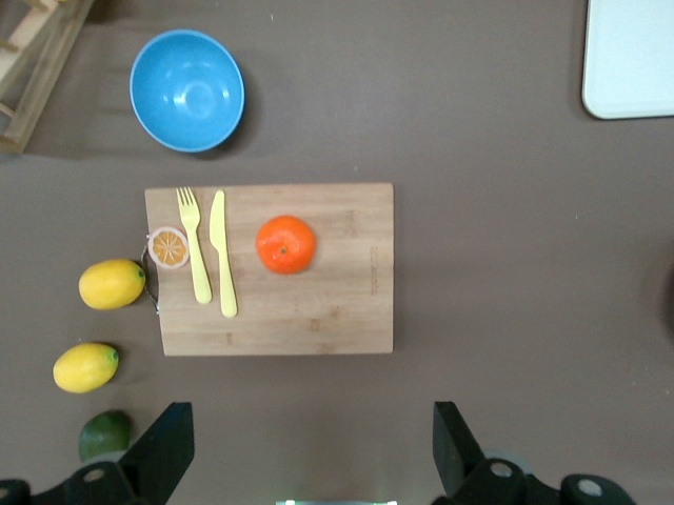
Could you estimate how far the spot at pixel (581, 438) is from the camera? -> 61.8 cm
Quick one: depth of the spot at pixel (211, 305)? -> 56.8 cm
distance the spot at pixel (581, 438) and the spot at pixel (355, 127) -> 57.3 cm
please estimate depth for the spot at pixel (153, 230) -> 54.8 cm
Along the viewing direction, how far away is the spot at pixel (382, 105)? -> 52.7 cm
